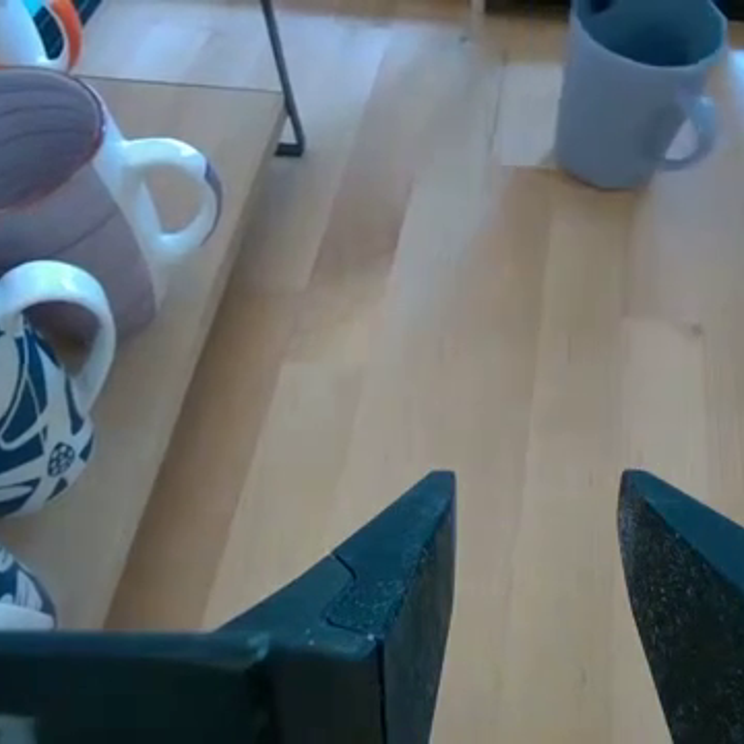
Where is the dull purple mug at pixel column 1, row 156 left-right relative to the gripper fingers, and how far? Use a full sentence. I need to move sideways to line up with the dull purple mug, and the move is 21 centimeters to the left.
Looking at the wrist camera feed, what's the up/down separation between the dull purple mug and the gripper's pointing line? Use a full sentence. On the wrist cam picture, the dull purple mug is away from where the fingers aim, vertically, by 5 centimeters up.
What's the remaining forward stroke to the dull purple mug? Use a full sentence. Counting only the direction the gripper points, the dull purple mug is ahead of the jaw tips by 20 centimeters.
